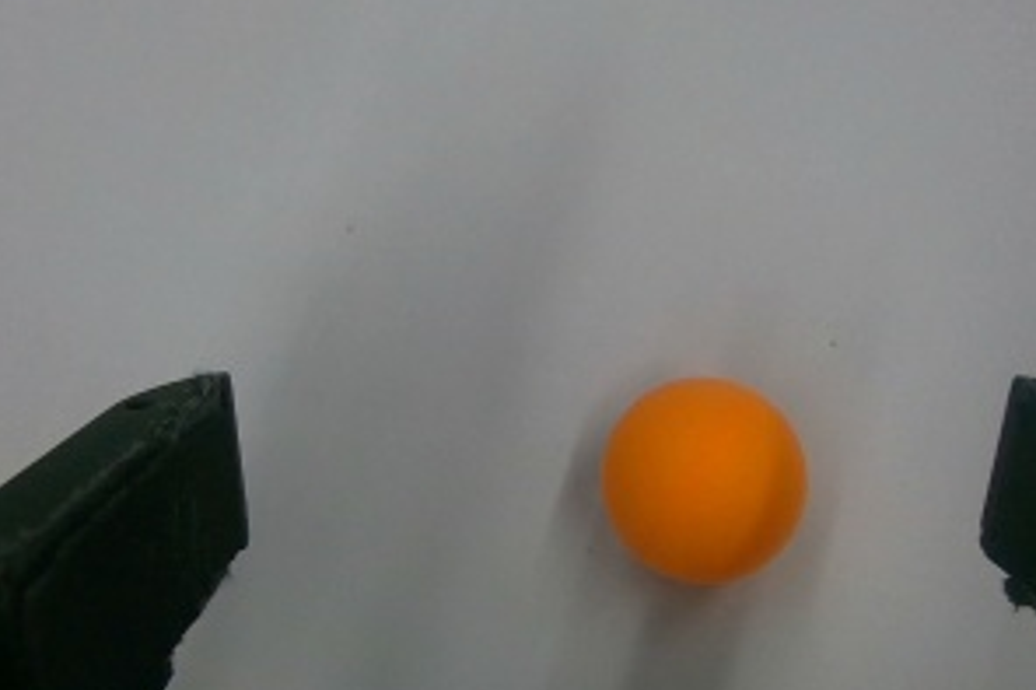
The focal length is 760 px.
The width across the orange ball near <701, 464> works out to 3.9 centimeters.
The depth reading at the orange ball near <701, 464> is 14.0 centimeters.
